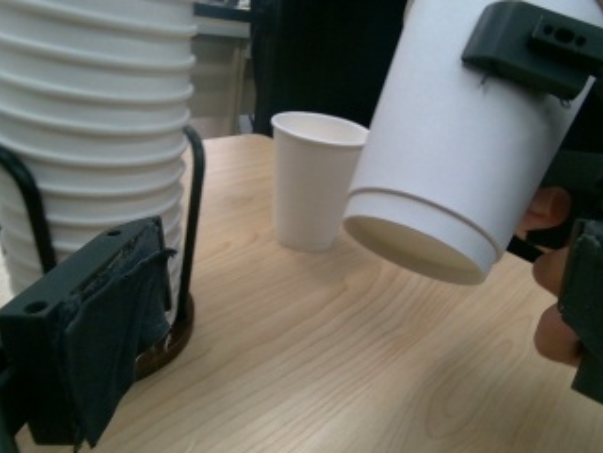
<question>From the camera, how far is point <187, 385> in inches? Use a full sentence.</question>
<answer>The distance between the camera and point <187, 385> comes out to 9in.</answer>
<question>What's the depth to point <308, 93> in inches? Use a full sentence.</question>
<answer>Point <308, 93> has a depth from the camera of 58in.</answer>
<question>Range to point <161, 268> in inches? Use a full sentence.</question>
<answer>The camera sees point <161, 268> at a depth of 3in.</answer>
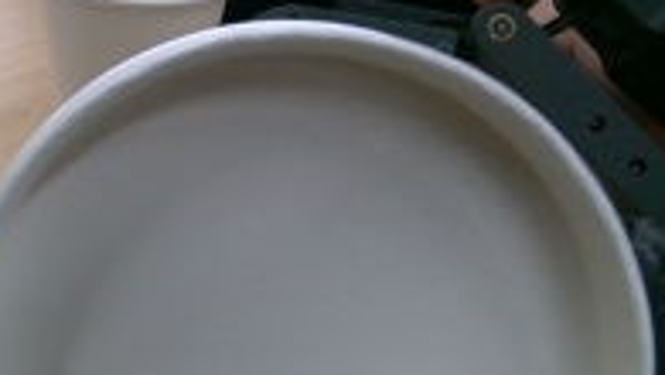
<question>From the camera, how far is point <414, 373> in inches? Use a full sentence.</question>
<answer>The distance between the camera and point <414, 373> comes out to 3in.</answer>
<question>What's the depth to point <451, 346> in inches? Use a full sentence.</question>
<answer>Point <451, 346> has a depth from the camera of 3in.</answer>
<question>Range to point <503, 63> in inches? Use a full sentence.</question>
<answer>The camera sees point <503, 63> at a depth of 5in.</answer>
